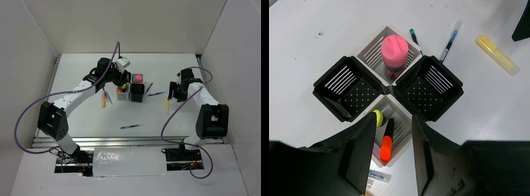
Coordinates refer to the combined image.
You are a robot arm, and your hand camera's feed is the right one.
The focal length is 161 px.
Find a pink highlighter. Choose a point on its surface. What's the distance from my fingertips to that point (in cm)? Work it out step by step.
Where the fingertips would meet: at (392, 117), depth: about 14.9 cm
Pink highlighter: at (394, 49), depth: about 23.0 cm
Ahead = object depth - fingertip depth = 23.0 - 14.9 = 8.1 cm
Right of the fingertips: about -0.1 cm
Down from the fingertips: about -8.7 cm
Total distance = sqrt(ahead^2 + right^2 + down^2) = sqrt(8.1^2 + (-0.1)^2 + (-8.7)^2) = 11.9 cm
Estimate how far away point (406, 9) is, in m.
0.393
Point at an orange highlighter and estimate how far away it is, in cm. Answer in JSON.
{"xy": [386, 145], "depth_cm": 25.1}
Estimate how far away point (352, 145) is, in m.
0.081
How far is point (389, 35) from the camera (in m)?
0.281
